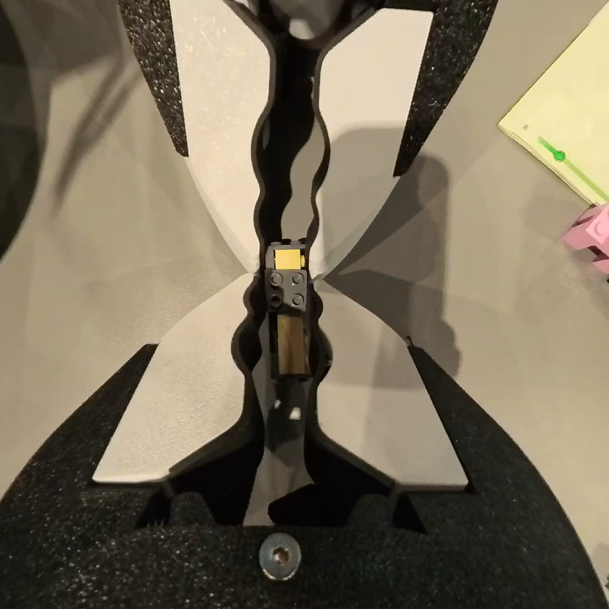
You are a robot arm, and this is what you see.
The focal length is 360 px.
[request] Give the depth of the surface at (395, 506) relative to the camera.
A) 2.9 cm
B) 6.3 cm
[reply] B)
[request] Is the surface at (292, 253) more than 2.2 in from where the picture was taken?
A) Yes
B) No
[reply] A)
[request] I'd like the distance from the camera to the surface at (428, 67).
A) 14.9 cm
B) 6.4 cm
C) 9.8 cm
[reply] C)
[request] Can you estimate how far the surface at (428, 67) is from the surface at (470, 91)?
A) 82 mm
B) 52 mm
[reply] A)
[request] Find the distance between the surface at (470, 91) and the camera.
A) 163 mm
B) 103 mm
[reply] A)
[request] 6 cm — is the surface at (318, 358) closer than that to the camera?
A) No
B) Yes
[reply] A)
